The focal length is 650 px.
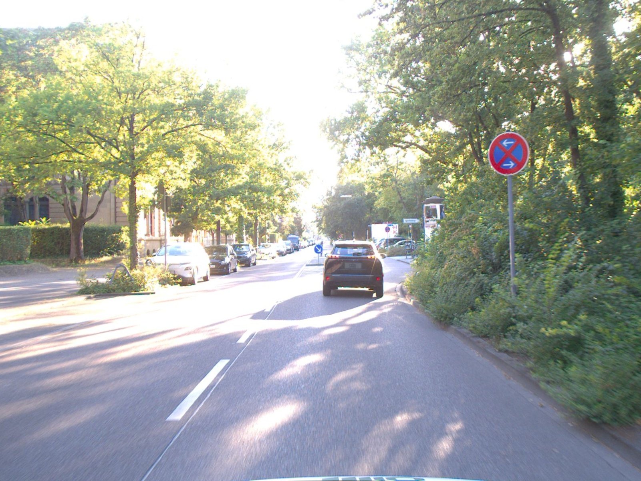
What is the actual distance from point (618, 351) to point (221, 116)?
1558cm

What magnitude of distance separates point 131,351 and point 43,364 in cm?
120

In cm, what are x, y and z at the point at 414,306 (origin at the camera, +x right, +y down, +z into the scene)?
(228, 152, 1567)

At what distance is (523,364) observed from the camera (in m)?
7.26

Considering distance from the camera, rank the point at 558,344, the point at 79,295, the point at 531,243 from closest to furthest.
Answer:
the point at 558,344
the point at 531,243
the point at 79,295

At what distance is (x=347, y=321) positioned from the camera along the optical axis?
12596 millimetres

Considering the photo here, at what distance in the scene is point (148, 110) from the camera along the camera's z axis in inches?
928

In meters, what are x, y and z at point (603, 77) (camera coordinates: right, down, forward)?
(4.69, -2.57, 10.59)

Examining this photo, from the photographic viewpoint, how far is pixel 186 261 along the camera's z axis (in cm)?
2449

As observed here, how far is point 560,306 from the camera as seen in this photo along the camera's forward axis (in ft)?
23.3

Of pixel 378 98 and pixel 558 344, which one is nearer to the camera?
pixel 558 344

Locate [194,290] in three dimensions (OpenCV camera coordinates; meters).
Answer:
(-4.23, 1.57, 21.76)

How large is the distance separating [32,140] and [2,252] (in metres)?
12.2

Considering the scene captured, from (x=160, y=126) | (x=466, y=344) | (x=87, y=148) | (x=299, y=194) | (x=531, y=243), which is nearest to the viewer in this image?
(x=466, y=344)

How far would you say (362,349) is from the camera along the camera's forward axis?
9.33m

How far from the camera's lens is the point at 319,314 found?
13.6 m

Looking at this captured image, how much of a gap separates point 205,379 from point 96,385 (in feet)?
3.75

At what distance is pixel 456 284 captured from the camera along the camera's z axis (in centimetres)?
1336

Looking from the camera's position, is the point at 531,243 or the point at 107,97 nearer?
the point at 531,243

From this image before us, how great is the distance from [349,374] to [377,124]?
77.6 ft

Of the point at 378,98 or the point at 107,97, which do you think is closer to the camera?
the point at 107,97

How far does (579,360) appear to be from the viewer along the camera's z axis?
608 centimetres

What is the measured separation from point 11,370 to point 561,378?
644cm
